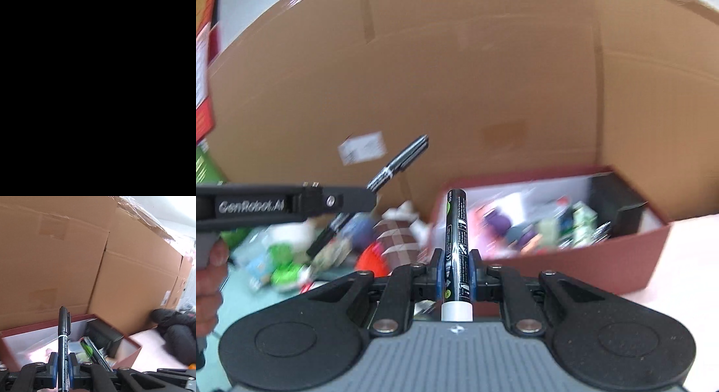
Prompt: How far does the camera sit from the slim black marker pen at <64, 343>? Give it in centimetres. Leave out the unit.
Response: 14.9

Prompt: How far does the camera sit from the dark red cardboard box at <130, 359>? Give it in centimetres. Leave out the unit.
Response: 36.4

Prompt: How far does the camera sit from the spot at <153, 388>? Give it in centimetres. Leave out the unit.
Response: 7.3

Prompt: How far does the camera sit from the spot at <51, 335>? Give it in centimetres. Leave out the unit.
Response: 39.9

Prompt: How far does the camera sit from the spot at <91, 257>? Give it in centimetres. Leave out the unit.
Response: 41.7

